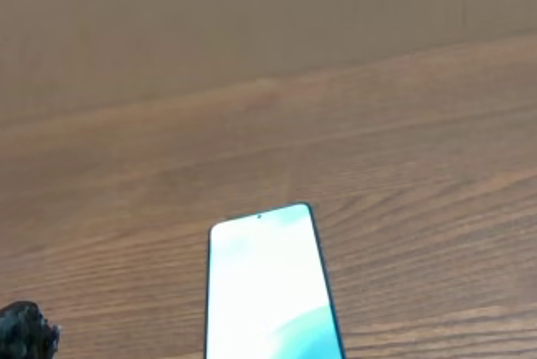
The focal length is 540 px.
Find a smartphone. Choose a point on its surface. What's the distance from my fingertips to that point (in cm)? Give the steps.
Where the fingertips would meet: at (304, 332), depth ≈ 9.5 cm
Smartphone: at (273, 358), depth ≈ 28.4 cm
Ahead = object depth - fingertip depth = 28.4 - 9.5 = 18.9 cm
Right of the fingertips ≈ -1.8 cm
Down from the fingertips ≈ 8.1 cm
Straight-line distance = sqrt(ahead^2 + right^2 + down^2) = sqrt(18.9^2 + (-1.8)^2 + 8.1^2) = 20.6 cm
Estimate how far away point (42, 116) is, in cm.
65.4
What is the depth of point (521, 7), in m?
0.596
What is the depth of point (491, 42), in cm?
59.9
